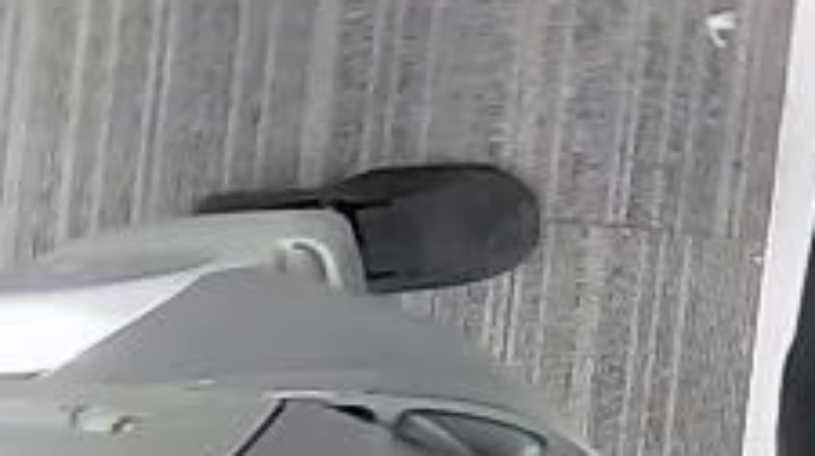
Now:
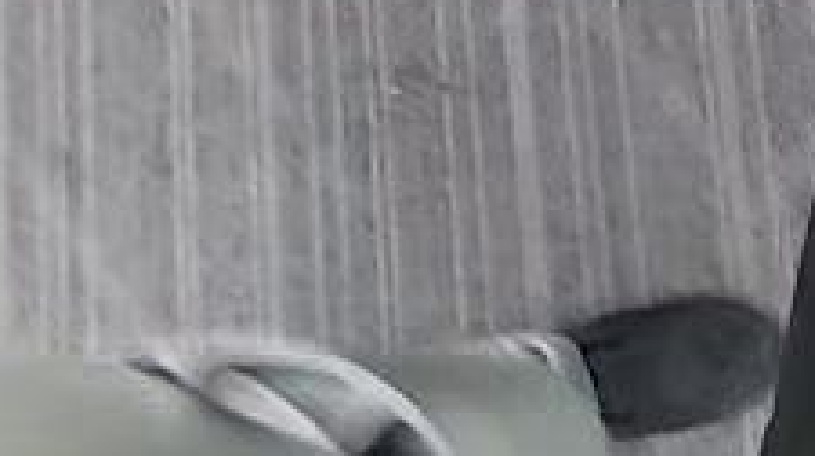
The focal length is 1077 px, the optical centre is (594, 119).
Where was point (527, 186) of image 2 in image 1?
[326, 26]
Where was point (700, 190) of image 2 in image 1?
[496, 69]
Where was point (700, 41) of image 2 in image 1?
out of view
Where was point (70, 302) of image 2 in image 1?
out of view
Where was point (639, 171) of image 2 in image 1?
[441, 38]
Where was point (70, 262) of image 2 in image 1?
out of view
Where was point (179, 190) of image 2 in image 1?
out of view
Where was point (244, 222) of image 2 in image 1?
out of view
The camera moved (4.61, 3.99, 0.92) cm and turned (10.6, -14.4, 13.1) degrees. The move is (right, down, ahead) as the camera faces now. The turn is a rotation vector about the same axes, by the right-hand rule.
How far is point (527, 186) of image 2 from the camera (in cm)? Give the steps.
Match in image 1: (326, 26)
Lens distortion: small
Corrected for the turn = (326, 26) rotated by (-10.6, 14.4, -13.1) degrees = (609, 256)
Shift in x = 609 - 527 = 82 px
Pixels from centre = 609 - 594 = 15 px
Depth = (focal length · move right - pixels from centre · move ahead) / shift = (1077 · 4.61 - 15 · 0.92) / 82 = (4964.97 - 13.8) / 82 = 4951.17 / 82 = 60.4 cm
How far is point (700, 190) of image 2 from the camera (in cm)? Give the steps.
Match in image 1: (496, 69)
Lens distortion: small
Corrected for the turn = (496, 69) rotated by (-10.6, 14.4, -13.1) degrees = (781, 262)
Shift in x = 781 - 700 = 81 px
Pixels from centre = 781 - 594 = 187 px
Depth = (focal length · move right - pixels from centre · move ahead) / shift = (1077 · 4.61 - 187 · 0.92) / 81 = (4964.97 - 172.04) / 81 = 4792.93 / 81 = 59.2 cm
